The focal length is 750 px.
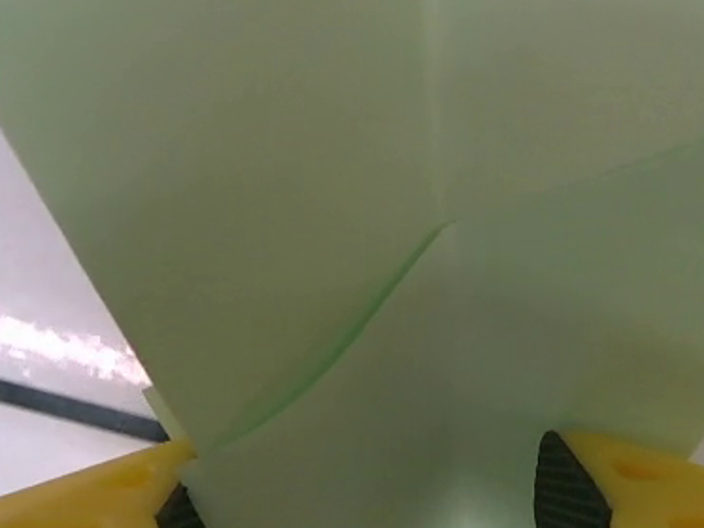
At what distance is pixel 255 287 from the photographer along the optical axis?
10.7 centimetres

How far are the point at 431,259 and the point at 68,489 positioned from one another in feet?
0.180

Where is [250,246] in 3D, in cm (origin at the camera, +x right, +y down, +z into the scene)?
(-1.4, -0.3, 10.5)

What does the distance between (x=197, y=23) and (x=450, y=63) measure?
35 mm

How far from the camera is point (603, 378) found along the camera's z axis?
108 mm

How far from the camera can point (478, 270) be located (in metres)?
0.106

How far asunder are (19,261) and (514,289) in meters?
0.070

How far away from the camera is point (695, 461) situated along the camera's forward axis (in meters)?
0.108

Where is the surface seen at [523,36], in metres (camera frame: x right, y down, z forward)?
(0.023, -0.031, 0.097)

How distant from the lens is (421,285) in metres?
0.108

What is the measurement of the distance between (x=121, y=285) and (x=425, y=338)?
0.044 metres

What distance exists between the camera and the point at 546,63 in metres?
0.098

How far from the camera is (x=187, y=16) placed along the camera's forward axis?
3.85 inches

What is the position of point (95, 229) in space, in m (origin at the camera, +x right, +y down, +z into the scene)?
(-0.036, -0.005, 0.104)

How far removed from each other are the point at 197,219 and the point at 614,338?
6.1 centimetres

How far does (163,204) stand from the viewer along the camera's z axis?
0.103 meters

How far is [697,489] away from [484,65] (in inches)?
2.27

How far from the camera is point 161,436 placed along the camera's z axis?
0.370 ft
